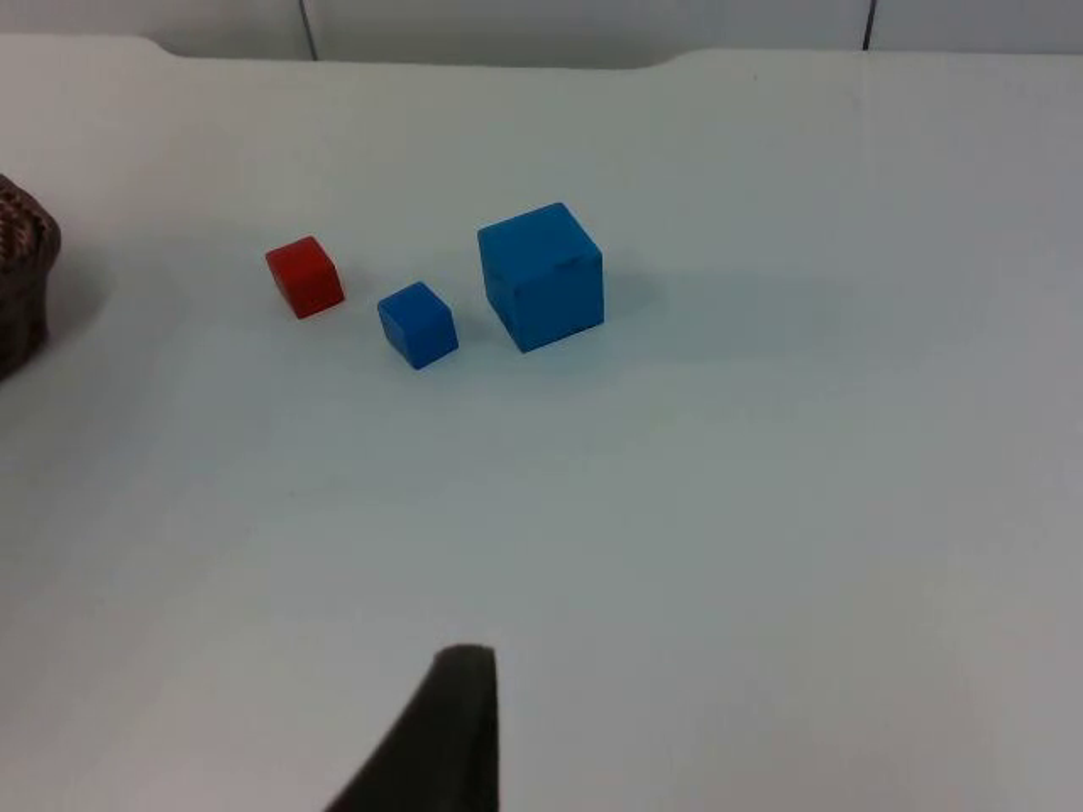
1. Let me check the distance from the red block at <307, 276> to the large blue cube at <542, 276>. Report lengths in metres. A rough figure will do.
0.14 metres
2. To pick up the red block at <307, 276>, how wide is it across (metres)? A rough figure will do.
0.03 metres
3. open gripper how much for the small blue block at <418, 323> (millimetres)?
38 millimetres
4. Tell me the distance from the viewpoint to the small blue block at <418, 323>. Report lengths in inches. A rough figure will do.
21 inches
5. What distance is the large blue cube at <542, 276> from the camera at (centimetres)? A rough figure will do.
51 centimetres
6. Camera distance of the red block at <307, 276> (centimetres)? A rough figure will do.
56 centimetres
